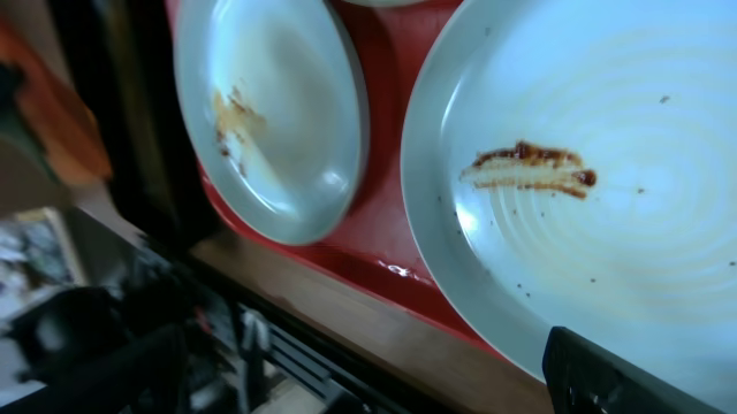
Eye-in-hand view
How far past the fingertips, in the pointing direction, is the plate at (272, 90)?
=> 18.9 centimetres
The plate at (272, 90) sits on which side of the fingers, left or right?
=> Left
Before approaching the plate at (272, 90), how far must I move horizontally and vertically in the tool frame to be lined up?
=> Left 6.4 centimetres and up 3.8 centimetres
